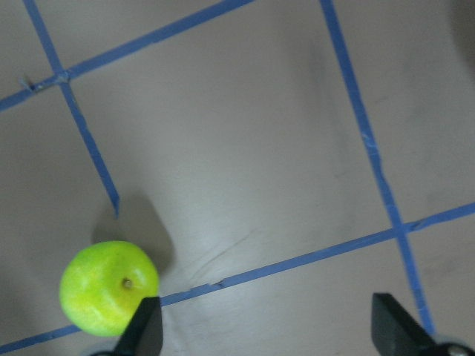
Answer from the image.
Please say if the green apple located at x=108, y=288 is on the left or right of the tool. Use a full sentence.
The lateral correction needed for the green apple located at x=108, y=288 is to the left.
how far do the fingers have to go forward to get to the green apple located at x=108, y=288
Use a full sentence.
Along the gripper's pointing direction, the green apple located at x=108, y=288 lies ahead of the fingertips by 120 millimetres.
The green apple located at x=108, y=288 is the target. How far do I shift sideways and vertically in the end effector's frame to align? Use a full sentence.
To center the green apple located at x=108, y=288 on the tool axis, the gripper moves 120 millimetres left and 47 millimetres down.
